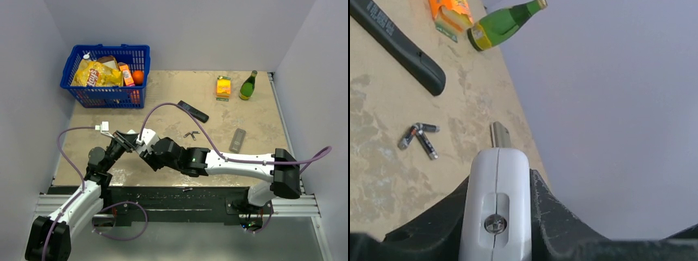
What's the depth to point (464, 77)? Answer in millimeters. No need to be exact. 609
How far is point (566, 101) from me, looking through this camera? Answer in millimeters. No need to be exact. 861
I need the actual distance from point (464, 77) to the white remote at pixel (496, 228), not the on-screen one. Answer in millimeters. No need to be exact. 558
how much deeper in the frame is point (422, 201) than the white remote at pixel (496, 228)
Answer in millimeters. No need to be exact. 296
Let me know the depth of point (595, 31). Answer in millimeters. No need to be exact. 845
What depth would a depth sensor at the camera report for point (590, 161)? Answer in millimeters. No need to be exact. 828
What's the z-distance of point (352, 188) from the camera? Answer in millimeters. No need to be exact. 295
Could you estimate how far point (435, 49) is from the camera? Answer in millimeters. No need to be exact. 544
